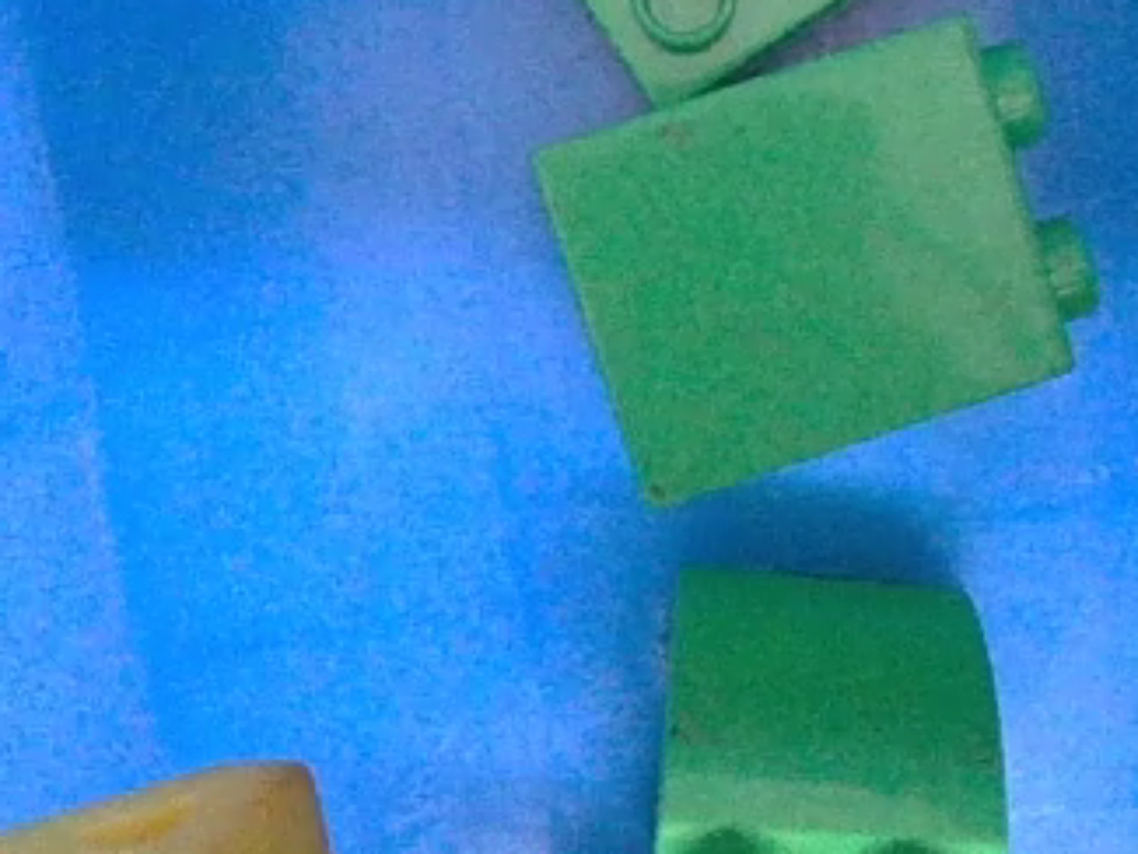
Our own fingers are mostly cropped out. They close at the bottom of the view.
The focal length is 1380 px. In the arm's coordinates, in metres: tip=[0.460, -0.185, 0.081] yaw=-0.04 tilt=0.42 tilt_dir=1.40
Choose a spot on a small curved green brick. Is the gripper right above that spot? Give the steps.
Small curved green brick: at (824, 705)
Where the gripper would land: (749, 677)
Gap right in the picture ≈ 0.008 m
Gap up in the picture ≈ -0.003 m
Picture right, in the arm's axes = (cos(yaw), sin(yaw)) = (cos(-0.04), sin(-0.04)) = (0.999, -0.040)
Picture up, in the arm's axes = (-sin(yaw), cos(yaw)) = (0.040, 0.999)
Move = gap right * picture right + gap up * picture up = 0.008 * (0.999, -0.040) + (-0.003) * (0.040, 0.999) = (0.008, -0.003) m
Goal = tip + move = (0.460, -0.185) + (0.008, -0.003) = (0.468, -0.188) m
Length of the move = sqrt(0.008^2 + (-0.003)^2) = 0.009 m
Lined up (within 0.02 m)? 0.009 < 0.02, so yes
